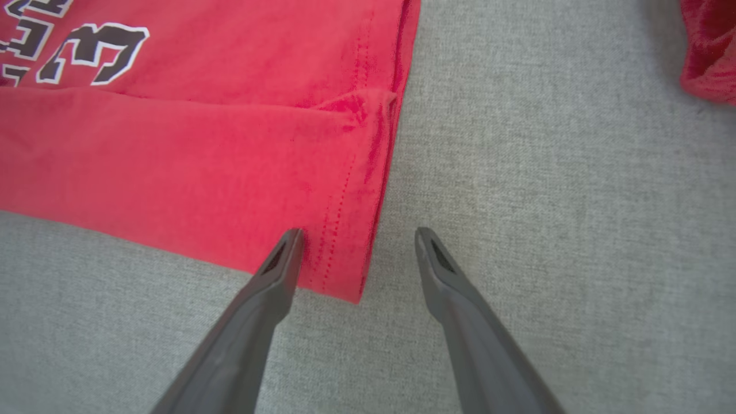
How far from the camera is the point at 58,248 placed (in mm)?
141

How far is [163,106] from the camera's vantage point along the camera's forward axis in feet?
0.440

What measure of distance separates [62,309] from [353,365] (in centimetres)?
15.4

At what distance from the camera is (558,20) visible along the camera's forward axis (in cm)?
12.3

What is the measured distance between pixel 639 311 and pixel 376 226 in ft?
0.321

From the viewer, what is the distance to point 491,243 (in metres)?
0.106

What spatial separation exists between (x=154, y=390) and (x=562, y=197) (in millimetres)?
191

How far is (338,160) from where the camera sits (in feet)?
0.375

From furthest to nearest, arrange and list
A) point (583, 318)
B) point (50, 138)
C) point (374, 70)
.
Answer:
point (50, 138) → point (374, 70) → point (583, 318)

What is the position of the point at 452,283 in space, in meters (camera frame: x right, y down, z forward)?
(0.024, 0.022, 0.080)

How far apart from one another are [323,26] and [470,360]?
144 millimetres

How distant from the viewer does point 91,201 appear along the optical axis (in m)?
0.134

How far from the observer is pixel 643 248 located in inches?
3.88

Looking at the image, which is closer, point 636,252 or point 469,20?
point 636,252

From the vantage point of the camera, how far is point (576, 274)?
0.101 m

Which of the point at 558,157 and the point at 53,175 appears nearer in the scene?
the point at 558,157

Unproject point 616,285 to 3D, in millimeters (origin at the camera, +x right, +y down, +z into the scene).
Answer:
(89, 28, 98)

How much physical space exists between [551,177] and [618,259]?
0.122 ft

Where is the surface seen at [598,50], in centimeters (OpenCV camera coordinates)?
(9.9, -6.7, 11.7)

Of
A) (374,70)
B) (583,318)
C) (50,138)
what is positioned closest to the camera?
(583,318)

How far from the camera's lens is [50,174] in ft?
0.457

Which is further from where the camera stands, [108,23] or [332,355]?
[108,23]

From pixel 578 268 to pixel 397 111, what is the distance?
9.1 centimetres
